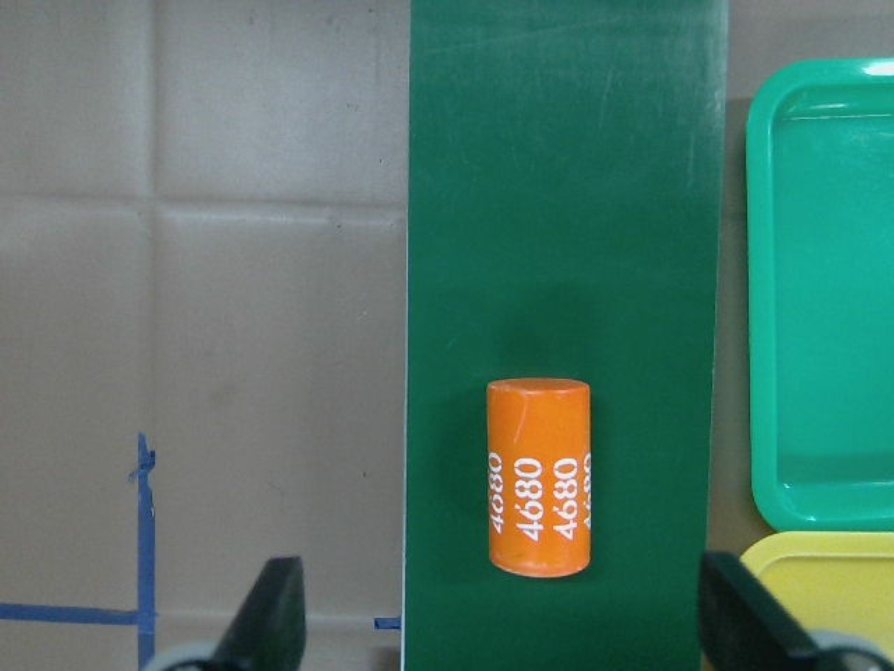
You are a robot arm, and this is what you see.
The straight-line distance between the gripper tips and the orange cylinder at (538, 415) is 12 centimetres.
